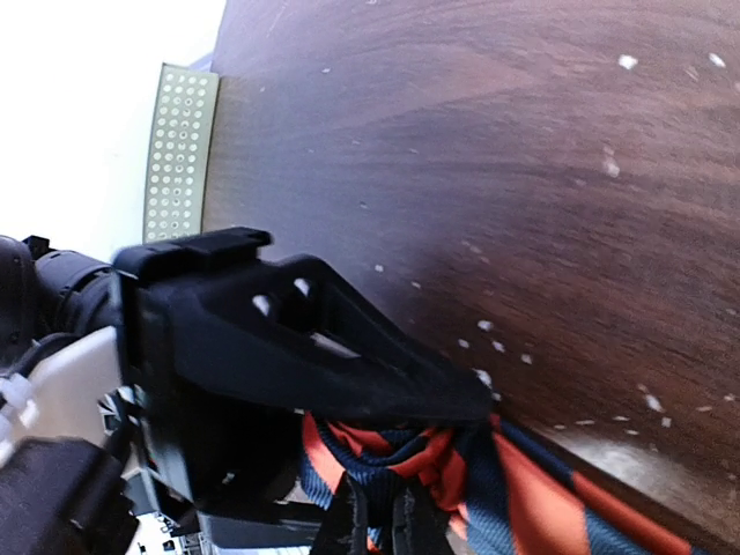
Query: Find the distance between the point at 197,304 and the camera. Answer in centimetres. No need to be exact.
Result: 8 centimetres.
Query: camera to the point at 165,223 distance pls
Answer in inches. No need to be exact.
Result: 18 inches.
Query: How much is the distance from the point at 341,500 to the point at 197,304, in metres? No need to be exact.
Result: 0.05 metres.
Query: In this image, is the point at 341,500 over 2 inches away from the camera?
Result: Yes.
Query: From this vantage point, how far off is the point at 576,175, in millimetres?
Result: 82 millimetres.
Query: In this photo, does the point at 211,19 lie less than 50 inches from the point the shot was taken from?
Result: Yes.
